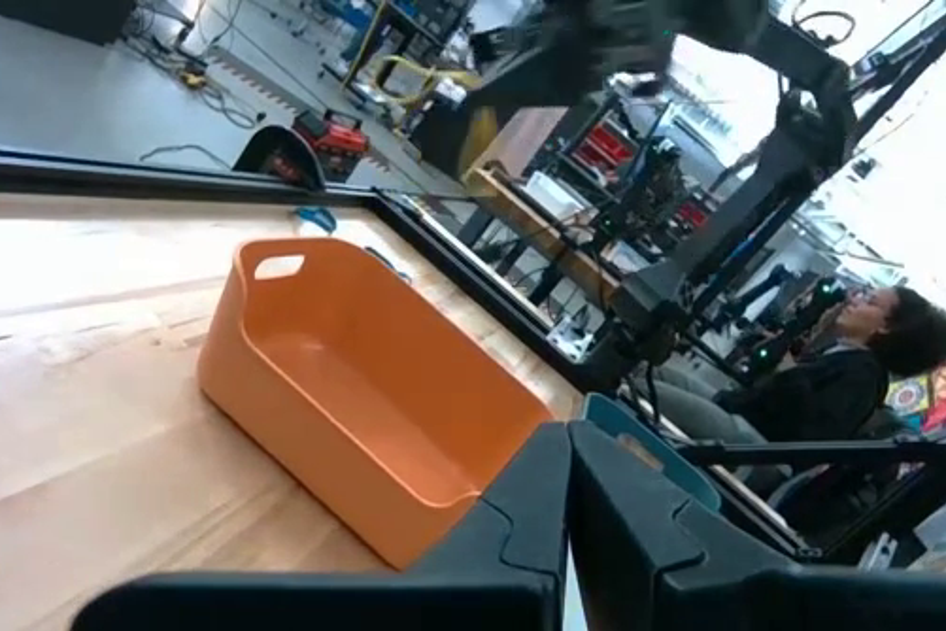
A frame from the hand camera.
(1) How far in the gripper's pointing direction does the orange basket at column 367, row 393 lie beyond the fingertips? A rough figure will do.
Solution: 30 cm along the approach axis.
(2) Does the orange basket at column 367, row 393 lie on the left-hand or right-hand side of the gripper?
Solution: Easy: left.
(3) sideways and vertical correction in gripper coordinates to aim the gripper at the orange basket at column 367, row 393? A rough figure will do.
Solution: It's 12 cm to the left and 12 cm down in the gripper's frame.
